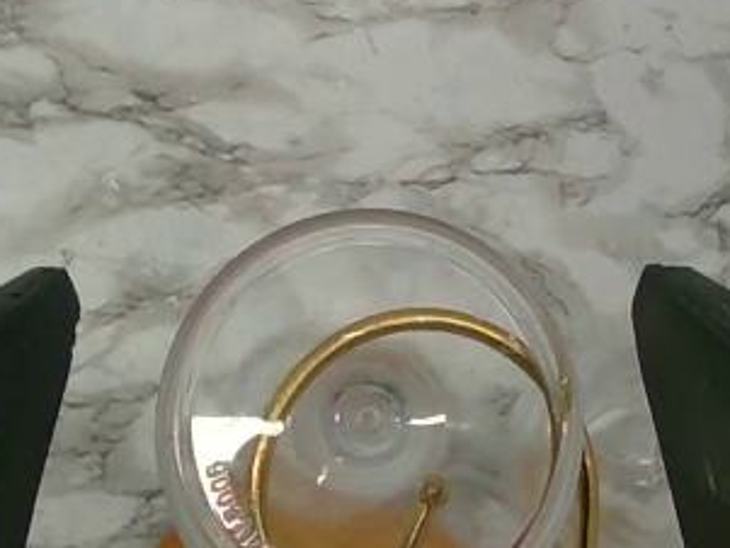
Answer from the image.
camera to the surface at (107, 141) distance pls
498mm
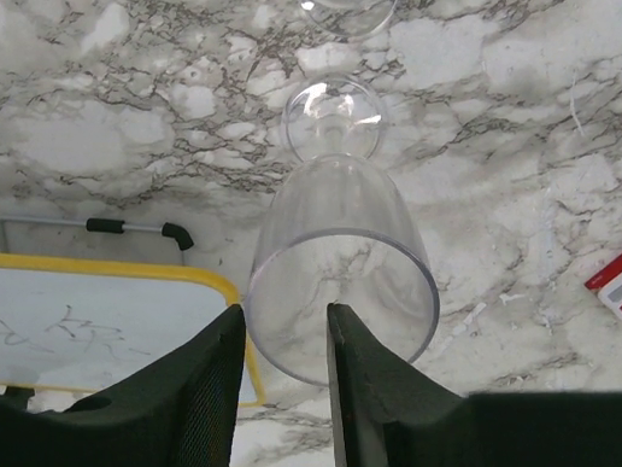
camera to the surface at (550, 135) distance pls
310mm
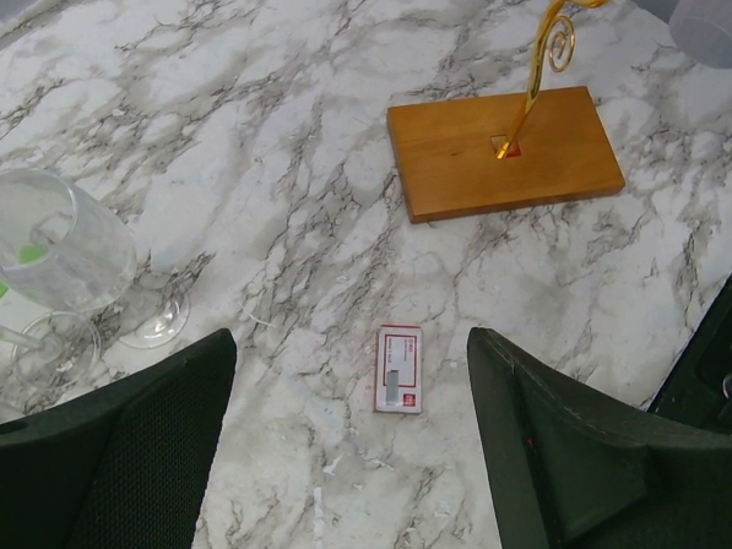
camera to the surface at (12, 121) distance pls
469mm
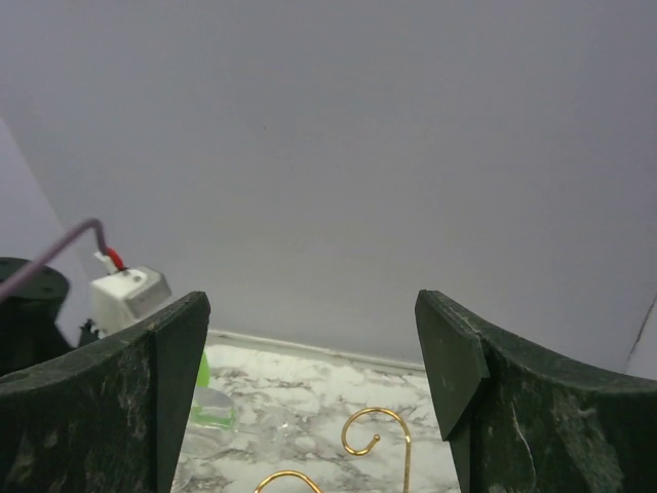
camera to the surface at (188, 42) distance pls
621mm
